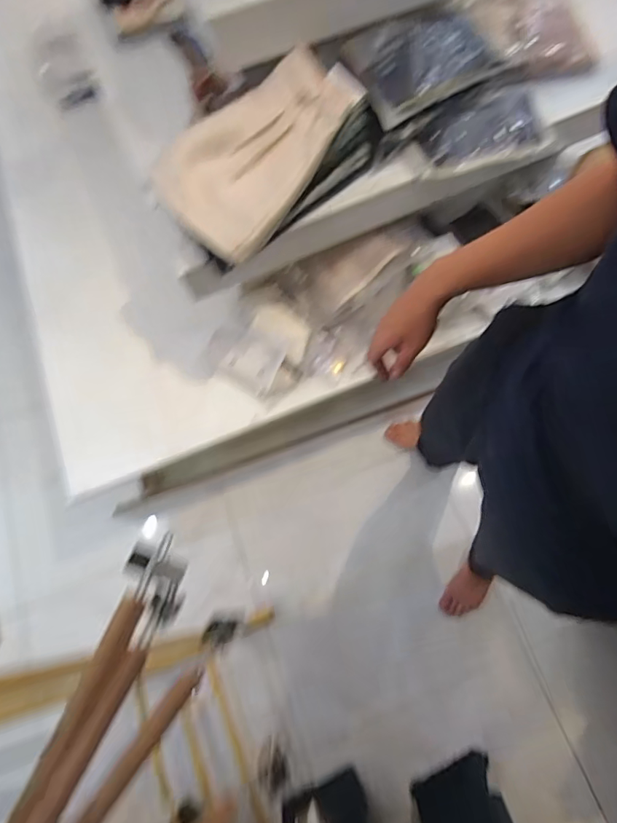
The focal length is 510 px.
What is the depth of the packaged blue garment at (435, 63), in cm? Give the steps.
Opposite edges: (364, 88), (478, 30)
Actual span ≈ 27.1 cm
Apparent span = √((478 - 364)² + (88 - 30)²) = 128 px
Distance = focal length × actual span / apparent span = 510 × 27.1 / 128 = 108.0 cm
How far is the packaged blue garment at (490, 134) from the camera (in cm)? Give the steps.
Opposite edges: (414, 145), (540, 117)
Actual span ≈ 28.9 cm
Apparent span = √((540 - 414)² + (145 - 117)²) = 129 px
Distance = focal length × actual span / apparent span = 510 × 28.9 / 129 = 114.3 cm
